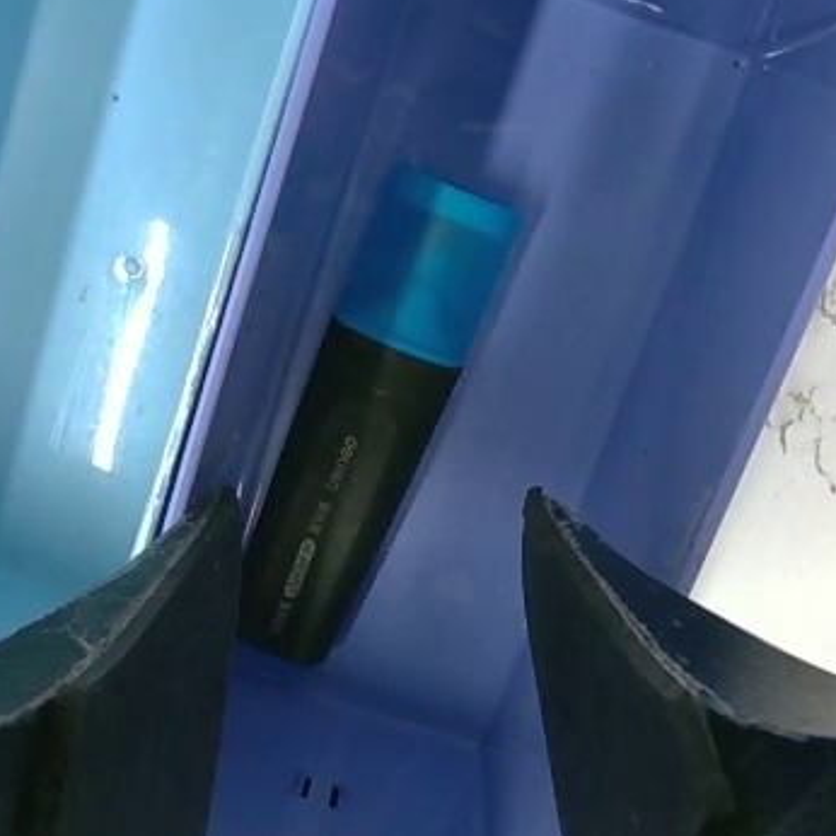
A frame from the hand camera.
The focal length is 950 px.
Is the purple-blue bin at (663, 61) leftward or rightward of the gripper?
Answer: right
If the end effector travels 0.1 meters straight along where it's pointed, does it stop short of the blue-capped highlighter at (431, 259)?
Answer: no
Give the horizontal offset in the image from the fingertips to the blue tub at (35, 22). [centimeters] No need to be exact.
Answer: left: 7 centimeters
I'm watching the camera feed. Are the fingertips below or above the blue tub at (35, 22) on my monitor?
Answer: below
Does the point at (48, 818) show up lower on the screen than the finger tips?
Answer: yes
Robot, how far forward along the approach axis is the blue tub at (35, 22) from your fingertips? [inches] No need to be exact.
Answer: around 4 inches
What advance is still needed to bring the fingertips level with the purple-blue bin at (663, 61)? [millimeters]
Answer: around 84 millimeters
